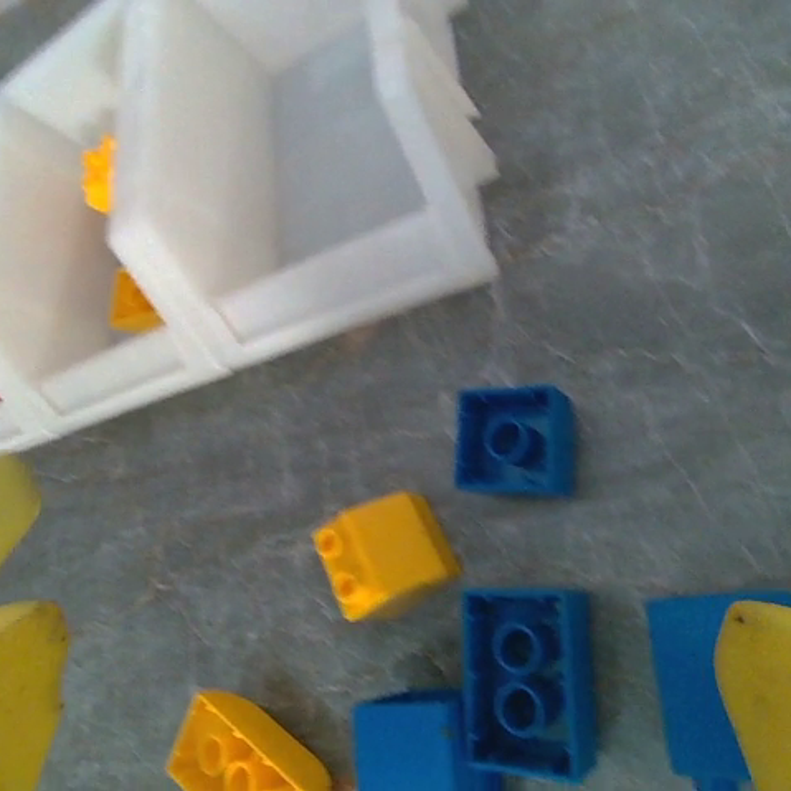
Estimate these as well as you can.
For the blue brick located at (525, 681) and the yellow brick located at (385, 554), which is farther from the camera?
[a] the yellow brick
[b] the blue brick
a
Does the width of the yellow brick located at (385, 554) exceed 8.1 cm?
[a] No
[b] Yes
a
